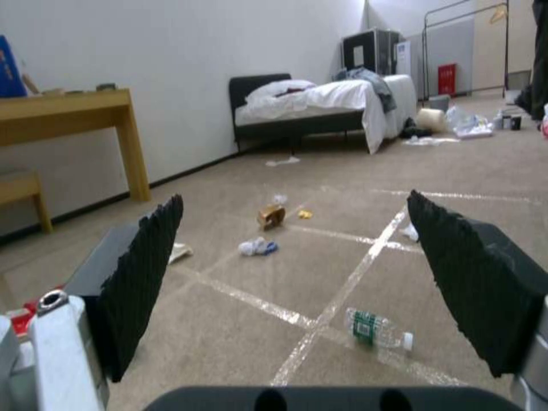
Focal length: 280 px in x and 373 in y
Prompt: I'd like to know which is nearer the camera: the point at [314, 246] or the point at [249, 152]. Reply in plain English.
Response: In the comparison between the point at [314, 246] and the point at [249, 152], the closer to the camera is the point at [314, 246].

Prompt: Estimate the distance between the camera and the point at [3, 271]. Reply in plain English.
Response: The point at [3, 271] lies at roughly 169 cm from the camera.

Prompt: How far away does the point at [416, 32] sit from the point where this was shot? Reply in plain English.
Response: The z-distance from the camera to the point at [416, 32] is 637 cm.

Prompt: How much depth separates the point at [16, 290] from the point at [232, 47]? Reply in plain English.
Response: The range offset of the point at [232, 47] beyond the point at [16, 290] is 249 cm.

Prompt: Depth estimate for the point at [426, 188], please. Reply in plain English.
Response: In this image, the depth of the point at [426, 188] is roughly 172 cm.

